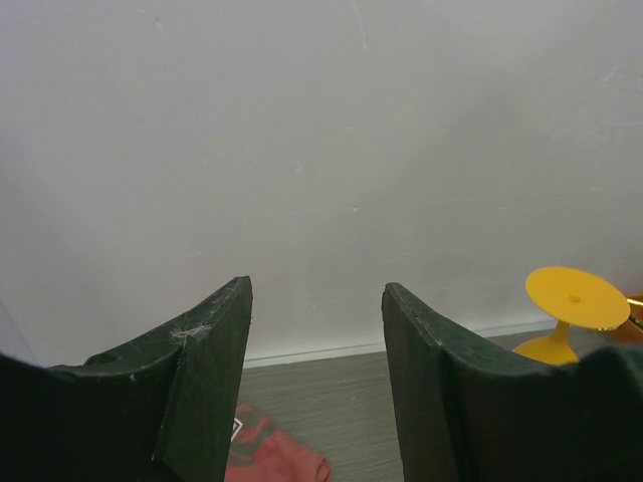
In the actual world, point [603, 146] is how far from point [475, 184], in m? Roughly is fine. about 0.17 m
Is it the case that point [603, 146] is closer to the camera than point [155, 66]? no
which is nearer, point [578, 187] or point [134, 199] point [134, 199]
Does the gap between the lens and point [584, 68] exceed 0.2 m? yes
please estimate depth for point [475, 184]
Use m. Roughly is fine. about 0.49 m
